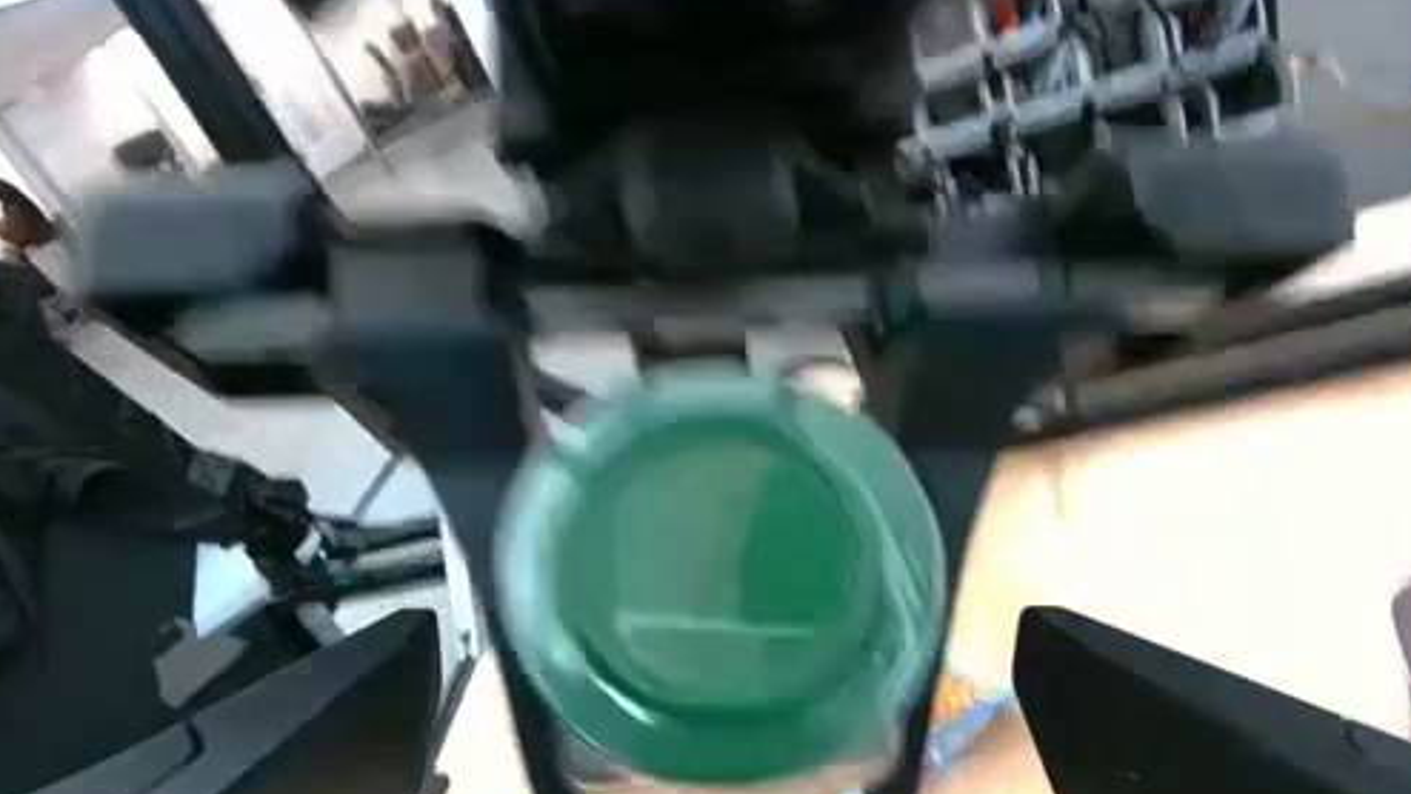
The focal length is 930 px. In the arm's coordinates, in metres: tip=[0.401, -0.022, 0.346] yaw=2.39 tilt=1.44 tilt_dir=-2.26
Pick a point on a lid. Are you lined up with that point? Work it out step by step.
Lid: pixel (718, 564)
Going straight down, the gripper lands at: (725, 642)
Offset right in the image ≈ 0.004 m
Offset up in the image ≈ -0.007 m (measured parallel to the ground, though from here the point appears above the landing spot)
Image right, in the arm's axes = (cos(yaw), sin(yaw)) = (cos(2.39), sin(2.39)) = (-0.731, 0.683)
Image up, in the arm's axes = (-sin(yaw), cos(yaw)) = (-0.683, -0.731)
Move = offset right × image right + offset up × image up = 0.004 × (-0.731, 0.683) + (-0.007) × (-0.683, -0.731) = (0.002, 0.008) m
Goal = tip + move = (0.401, -0.022) + (0.002, 0.008) = (0.403, -0.014) m
Length of the move = √(0.002² + 0.008²) = 0.008 m
Lined up (within 0.02 m)? 0.008 < 0.02, so yes
